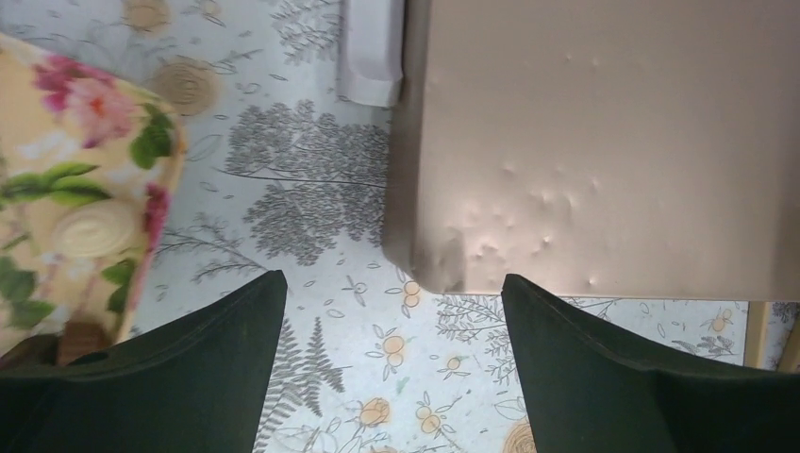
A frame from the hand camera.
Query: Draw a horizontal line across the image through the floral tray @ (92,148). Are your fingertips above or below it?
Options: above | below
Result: below
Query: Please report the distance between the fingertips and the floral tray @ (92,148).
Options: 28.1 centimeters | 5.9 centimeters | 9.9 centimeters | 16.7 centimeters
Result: 16.7 centimeters
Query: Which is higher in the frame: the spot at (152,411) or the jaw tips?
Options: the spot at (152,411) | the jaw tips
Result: the jaw tips
